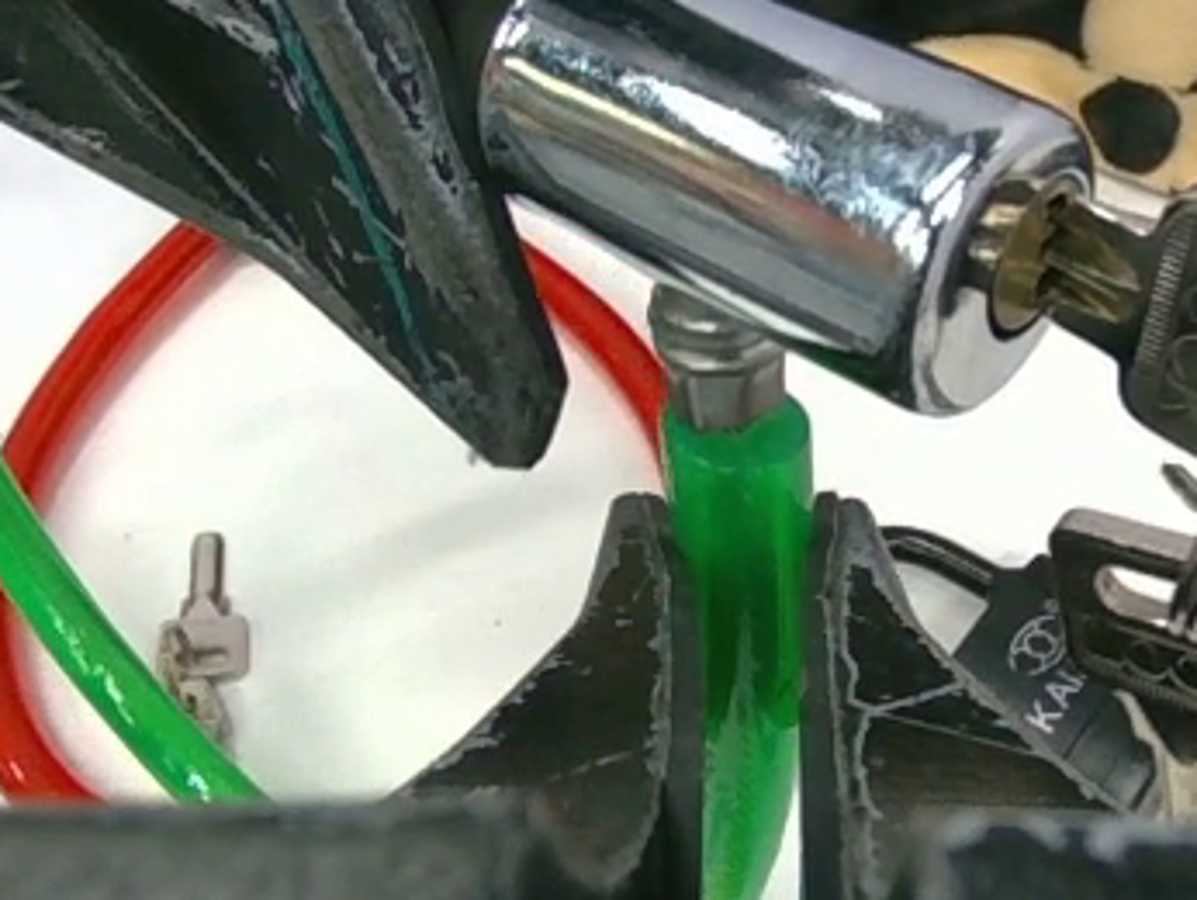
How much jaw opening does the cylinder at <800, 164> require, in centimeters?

2.0 cm

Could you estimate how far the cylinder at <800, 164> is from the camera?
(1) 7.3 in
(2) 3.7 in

2

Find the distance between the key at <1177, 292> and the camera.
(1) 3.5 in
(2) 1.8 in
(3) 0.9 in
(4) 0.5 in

1

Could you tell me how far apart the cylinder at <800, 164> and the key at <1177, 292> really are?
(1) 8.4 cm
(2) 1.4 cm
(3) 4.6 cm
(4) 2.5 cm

4

